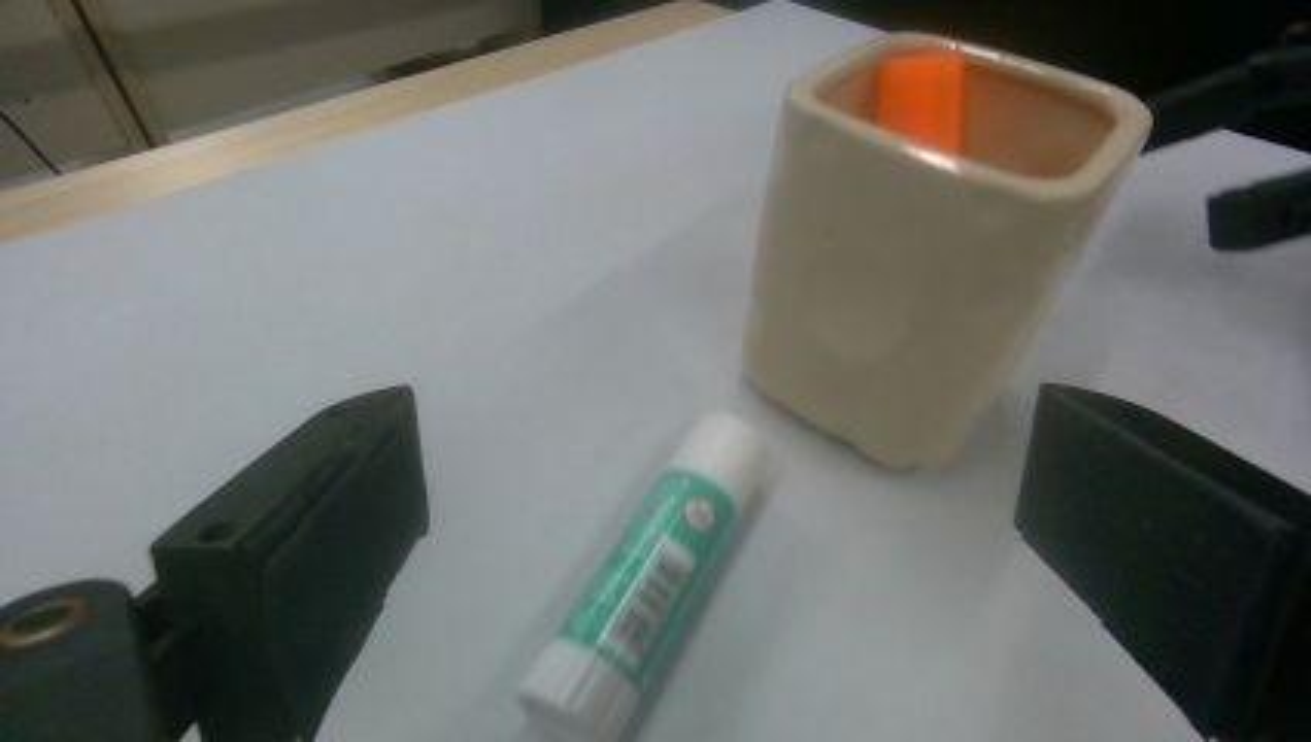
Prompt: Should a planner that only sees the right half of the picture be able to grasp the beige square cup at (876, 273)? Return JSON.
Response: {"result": "yes"}

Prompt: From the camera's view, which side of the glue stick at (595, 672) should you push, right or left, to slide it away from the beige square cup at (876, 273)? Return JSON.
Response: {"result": "right"}

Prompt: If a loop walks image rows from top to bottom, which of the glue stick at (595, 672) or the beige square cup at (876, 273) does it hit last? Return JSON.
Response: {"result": "the glue stick"}

